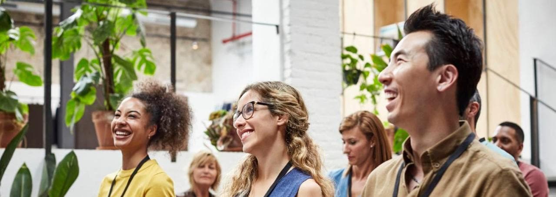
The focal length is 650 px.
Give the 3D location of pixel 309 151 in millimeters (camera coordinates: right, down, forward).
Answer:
(97, 162, 1974)

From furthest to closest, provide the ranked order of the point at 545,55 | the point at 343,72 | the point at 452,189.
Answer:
the point at 545,55, the point at 343,72, the point at 452,189

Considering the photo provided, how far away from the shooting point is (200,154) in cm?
429

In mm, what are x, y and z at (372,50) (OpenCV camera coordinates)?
(1266, -645, 8703)

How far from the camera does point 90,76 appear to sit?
4.40 meters

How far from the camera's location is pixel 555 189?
638cm

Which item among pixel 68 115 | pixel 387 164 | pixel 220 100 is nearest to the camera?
pixel 387 164

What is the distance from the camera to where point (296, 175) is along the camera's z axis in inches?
73.5

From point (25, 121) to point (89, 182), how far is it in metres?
1.16

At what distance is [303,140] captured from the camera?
1969 millimetres

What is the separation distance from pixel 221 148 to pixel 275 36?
0.99 metres

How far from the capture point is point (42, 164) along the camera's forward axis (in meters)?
3.97

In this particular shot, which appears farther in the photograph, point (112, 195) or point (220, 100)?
point (220, 100)

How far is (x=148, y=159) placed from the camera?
2.65 m

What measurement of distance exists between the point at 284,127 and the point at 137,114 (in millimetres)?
991

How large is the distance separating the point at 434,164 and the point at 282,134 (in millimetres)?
803

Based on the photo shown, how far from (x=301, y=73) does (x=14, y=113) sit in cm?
205

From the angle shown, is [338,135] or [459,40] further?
[338,135]

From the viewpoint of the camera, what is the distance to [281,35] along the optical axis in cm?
505

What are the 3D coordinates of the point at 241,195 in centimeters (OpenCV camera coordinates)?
(-11, 29, 193)

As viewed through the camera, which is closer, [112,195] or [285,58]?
[112,195]

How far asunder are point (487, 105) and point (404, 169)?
6498 millimetres

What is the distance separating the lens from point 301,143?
6.37ft
